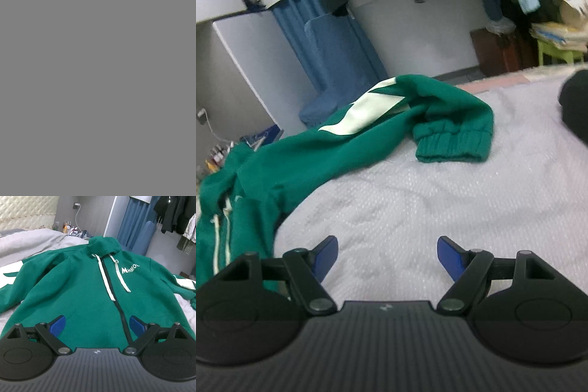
how much further back is the point at 378,170 compared to the grey bedcover at pixel 414,205
63 millimetres
Would you say the point at 361,123 lies more than 490 millimetres from where the camera is?
no
What depth does the camera see the point at 360,349 at?
43 millimetres
For this photo, is the point at 291,99 or the point at 277,154 closer to the camera?
the point at 277,154
Checking: how far is the point at 432,230 from my camera right now?
206 millimetres
Can you tell how far the point at 335,58 is from the camera?
1070 millimetres
